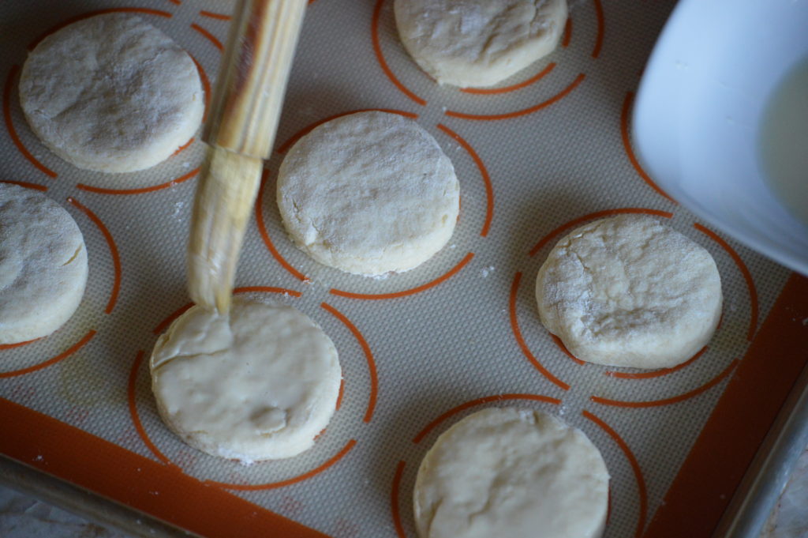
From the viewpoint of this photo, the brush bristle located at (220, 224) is 37 centimetres away.
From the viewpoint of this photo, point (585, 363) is 43 centimetres away.
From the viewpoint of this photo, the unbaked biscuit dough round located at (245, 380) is 41 centimetres away.
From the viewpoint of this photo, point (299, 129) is 46 centimetres away.
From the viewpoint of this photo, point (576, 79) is 47 centimetres away.
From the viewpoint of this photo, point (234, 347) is 42 centimetres away.
